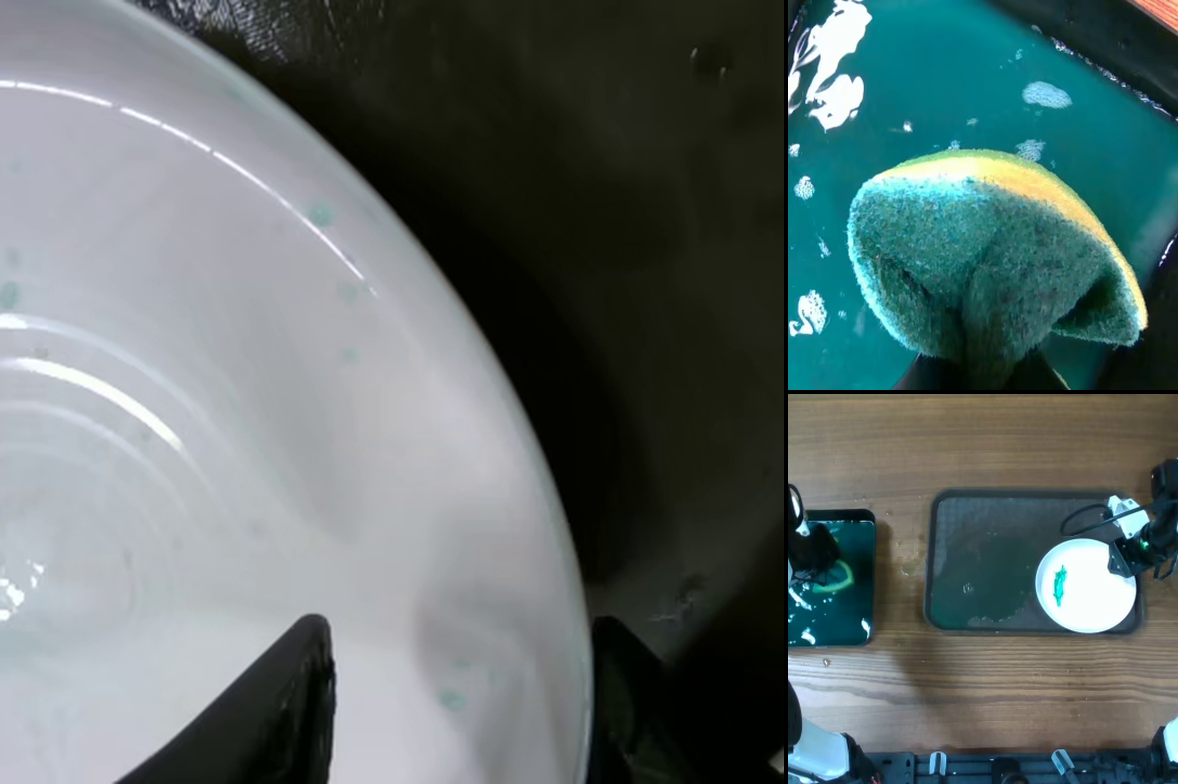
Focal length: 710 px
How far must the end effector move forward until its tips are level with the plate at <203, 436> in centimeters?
1.9
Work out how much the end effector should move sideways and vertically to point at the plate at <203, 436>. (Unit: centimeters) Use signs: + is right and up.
-3.7, 2.2
